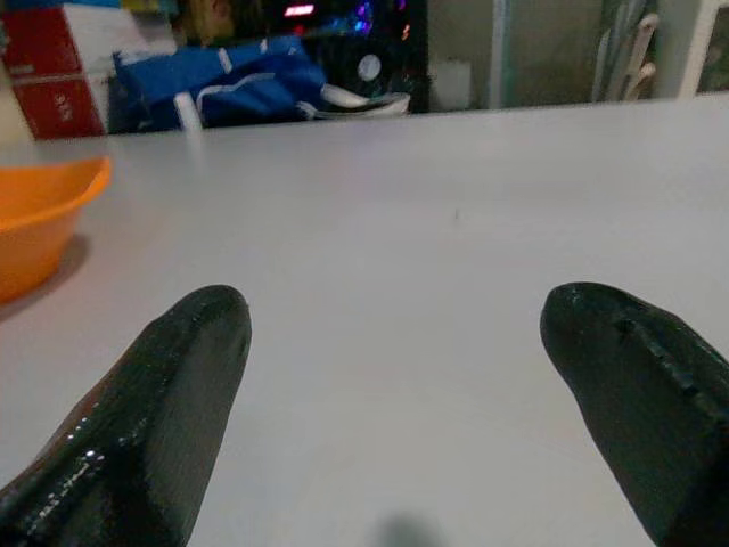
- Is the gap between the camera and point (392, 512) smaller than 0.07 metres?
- no
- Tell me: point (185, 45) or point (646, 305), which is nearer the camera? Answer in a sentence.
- Between point (185, 45) and point (646, 305), the one that comes first in depth is point (646, 305).
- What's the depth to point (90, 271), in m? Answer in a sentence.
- Measured from the camera, point (90, 271) is 0.302 metres away.
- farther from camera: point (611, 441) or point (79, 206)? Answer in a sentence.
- Between point (611, 441) and point (79, 206), the more distant from the lens is point (79, 206).
